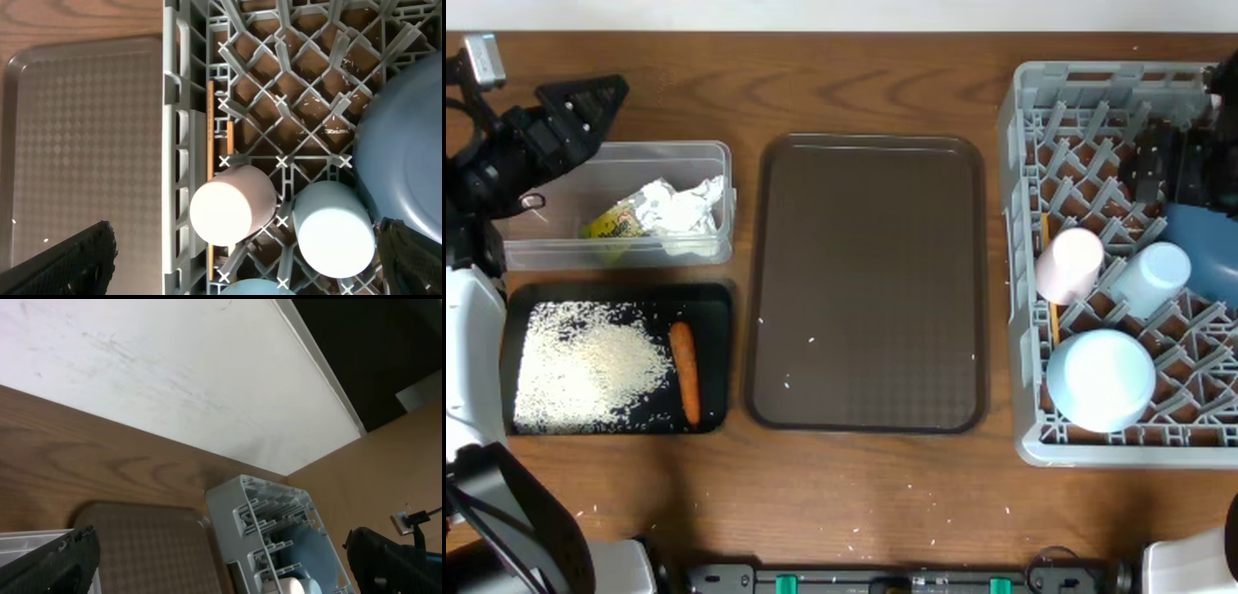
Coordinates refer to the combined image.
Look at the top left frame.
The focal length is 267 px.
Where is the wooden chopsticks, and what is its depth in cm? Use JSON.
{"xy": [209, 130], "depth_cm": 32.1}
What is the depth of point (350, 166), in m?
0.260
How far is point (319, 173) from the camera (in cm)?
29.5
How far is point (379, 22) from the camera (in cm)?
28.4
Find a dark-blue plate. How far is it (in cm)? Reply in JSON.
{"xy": [440, 155], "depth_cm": 19.4}
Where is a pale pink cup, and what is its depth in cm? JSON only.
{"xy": [231, 204], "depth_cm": 22.4}
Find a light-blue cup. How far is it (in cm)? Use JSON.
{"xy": [334, 228], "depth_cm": 20.5}
